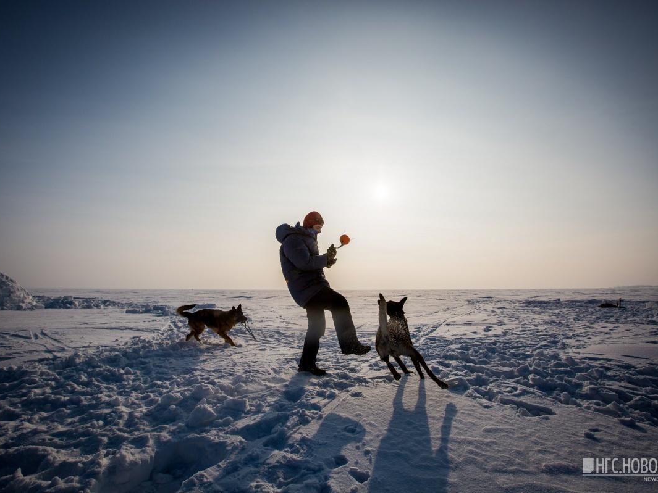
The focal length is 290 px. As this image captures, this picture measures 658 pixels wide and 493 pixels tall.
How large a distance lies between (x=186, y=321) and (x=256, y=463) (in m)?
9.74

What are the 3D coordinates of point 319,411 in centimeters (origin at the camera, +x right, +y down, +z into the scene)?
(-11, 170, 290)

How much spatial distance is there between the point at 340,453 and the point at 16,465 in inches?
96.6

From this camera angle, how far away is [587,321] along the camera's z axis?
10169mm

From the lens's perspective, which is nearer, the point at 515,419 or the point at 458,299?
the point at 515,419

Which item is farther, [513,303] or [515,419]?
[513,303]

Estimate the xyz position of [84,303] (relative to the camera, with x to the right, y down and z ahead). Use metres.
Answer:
(-14.40, 3.45, 16.47)

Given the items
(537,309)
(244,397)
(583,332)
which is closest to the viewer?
(244,397)

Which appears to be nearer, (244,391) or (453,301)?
(244,391)

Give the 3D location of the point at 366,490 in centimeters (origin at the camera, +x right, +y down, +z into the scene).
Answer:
(23, 154, 180)

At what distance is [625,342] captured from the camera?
6.43 meters

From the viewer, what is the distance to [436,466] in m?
2.02

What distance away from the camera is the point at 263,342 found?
685cm

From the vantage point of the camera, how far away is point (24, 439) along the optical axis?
2392mm

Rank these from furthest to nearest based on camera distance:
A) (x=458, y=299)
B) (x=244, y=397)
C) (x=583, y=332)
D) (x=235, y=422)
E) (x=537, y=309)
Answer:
(x=458, y=299)
(x=537, y=309)
(x=583, y=332)
(x=244, y=397)
(x=235, y=422)

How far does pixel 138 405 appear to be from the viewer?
10.2 ft

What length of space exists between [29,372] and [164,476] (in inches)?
135

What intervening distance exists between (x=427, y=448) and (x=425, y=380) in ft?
5.39

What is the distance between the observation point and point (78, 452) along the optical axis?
87.6 inches

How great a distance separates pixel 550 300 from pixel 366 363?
80.1 feet

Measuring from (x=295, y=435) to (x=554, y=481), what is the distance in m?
1.84

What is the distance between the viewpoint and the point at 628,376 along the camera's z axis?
3.97 m

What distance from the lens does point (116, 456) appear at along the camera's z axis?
2085mm
